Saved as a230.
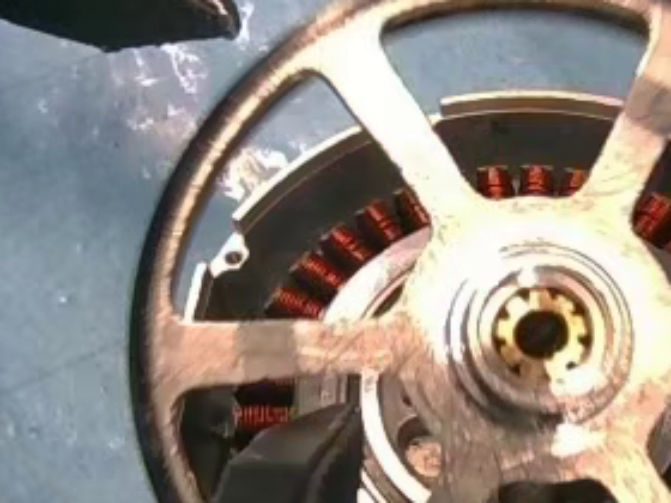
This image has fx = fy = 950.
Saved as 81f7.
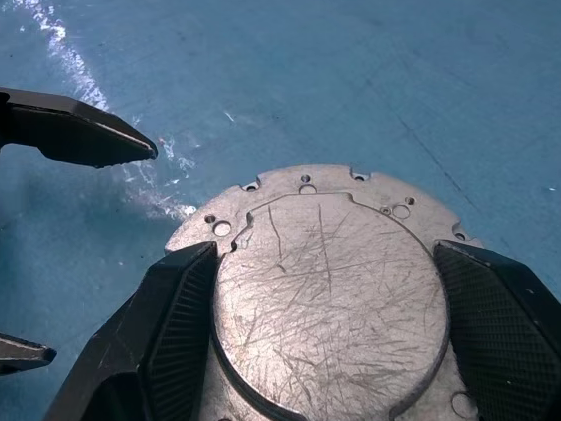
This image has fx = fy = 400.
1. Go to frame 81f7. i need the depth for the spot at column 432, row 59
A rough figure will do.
23 cm
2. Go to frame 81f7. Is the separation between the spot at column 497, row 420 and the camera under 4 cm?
no
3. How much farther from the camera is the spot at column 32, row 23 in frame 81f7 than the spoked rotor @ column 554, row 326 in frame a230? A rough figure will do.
20 cm
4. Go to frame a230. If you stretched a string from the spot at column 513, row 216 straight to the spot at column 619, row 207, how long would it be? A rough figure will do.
1 cm
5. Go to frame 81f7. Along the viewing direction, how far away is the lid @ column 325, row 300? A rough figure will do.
9 cm
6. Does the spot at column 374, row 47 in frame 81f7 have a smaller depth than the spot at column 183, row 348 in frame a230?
no
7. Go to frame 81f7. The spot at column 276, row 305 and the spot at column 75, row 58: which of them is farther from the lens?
the spot at column 75, row 58
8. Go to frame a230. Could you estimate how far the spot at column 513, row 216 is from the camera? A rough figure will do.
10 cm
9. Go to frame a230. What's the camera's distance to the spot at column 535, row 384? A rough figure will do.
9 cm
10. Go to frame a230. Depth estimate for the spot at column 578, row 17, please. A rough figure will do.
11 cm
